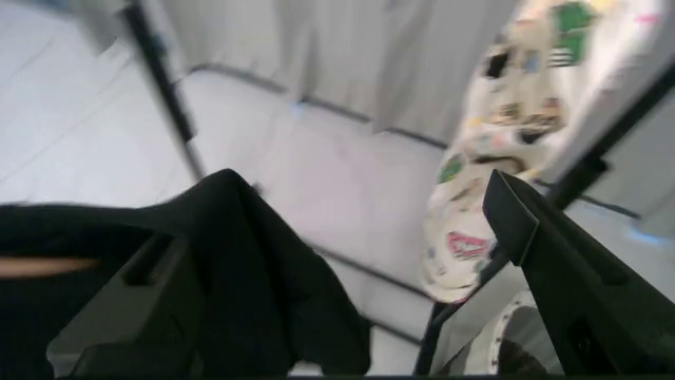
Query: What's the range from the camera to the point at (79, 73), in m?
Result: around 1.598 meters
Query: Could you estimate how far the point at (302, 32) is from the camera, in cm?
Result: around 133.8 centimeters
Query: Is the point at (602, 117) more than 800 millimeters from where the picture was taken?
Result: yes
